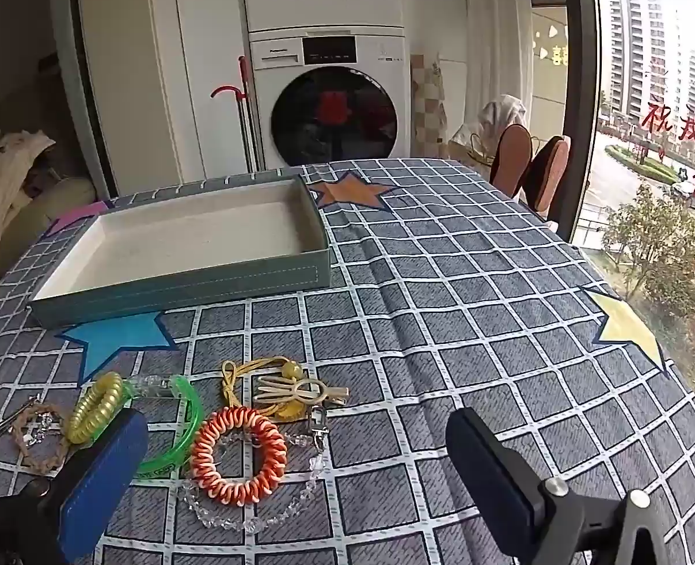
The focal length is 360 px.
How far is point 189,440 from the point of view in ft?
0.545

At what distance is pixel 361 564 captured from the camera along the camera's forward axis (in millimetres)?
126

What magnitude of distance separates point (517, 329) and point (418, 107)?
1.359 metres

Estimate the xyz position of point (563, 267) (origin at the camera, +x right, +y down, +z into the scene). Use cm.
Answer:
(23.7, -2.1, 33.5)

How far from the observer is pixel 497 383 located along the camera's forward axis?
218 mm

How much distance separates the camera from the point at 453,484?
6.31 inches

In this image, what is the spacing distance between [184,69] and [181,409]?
1409 mm

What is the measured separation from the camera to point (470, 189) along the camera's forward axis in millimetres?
508

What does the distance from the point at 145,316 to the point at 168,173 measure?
0.992m

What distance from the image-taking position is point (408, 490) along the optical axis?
0.158 m

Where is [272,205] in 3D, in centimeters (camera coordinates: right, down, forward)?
(-9.6, -10.3, 45.3)

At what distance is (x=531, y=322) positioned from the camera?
26.7 centimetres

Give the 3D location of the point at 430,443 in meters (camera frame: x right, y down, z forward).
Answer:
(0.050, 0.089, 0.183)

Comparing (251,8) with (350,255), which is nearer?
(350,255)

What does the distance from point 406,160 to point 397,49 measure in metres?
0.891

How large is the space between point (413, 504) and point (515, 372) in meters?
0.121

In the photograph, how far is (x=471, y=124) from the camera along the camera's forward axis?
108.9 cm

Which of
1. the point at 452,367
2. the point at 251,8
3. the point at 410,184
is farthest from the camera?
the point at 251,8

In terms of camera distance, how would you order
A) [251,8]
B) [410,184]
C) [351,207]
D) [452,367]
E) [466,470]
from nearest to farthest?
[466,470]
[452,367]
[351,207]
[410,184]
[251,8]

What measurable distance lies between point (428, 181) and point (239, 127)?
1058mm

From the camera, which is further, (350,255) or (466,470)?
(350,255)

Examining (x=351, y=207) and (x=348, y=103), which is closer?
(x=351, y=207)

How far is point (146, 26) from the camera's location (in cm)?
76.0
